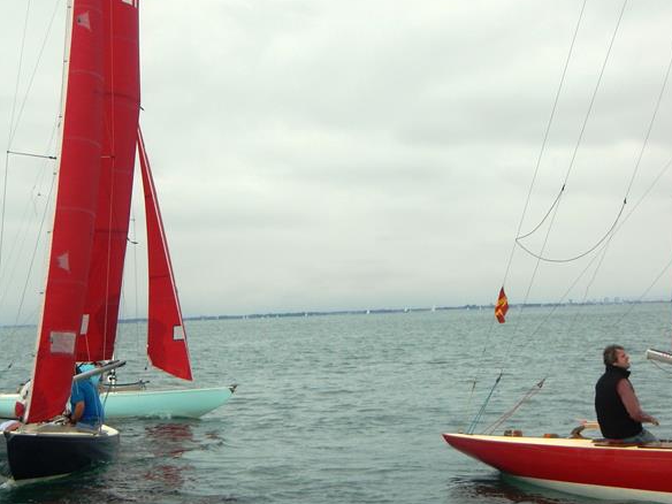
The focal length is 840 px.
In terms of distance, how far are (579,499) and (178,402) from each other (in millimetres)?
13589

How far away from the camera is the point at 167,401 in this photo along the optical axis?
75.1 feet

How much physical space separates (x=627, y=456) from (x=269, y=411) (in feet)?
50.6

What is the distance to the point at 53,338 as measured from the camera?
13.3 m

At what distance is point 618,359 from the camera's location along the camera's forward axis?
37.1 ft

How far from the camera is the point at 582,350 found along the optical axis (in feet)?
167

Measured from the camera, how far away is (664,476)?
10690 millimetres

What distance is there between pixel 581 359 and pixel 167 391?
25299 mm

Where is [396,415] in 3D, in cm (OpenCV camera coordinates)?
(162, 438, 2254)

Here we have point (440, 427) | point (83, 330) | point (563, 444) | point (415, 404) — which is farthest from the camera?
point (415, 404)

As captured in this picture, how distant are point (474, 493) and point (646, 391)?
1377 centimetres

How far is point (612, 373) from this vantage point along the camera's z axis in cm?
1135

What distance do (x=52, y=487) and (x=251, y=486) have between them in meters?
3.20

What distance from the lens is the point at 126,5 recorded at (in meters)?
18.6

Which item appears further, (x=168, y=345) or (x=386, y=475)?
(x=168, y=345)

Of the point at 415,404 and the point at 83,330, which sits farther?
the point at 415,404

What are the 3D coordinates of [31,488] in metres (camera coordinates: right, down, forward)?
(-4.90, 3.81, 13.82)

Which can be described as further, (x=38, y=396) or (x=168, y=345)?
(x=168, y=345)

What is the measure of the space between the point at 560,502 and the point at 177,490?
6136mm

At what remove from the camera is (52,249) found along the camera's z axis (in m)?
13.4

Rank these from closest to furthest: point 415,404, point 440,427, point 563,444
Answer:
point 563,444 < point 440,427 < point 415,404

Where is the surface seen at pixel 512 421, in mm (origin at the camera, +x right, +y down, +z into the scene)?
(4199, 4031, 19915)

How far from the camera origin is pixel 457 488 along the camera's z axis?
1322cm
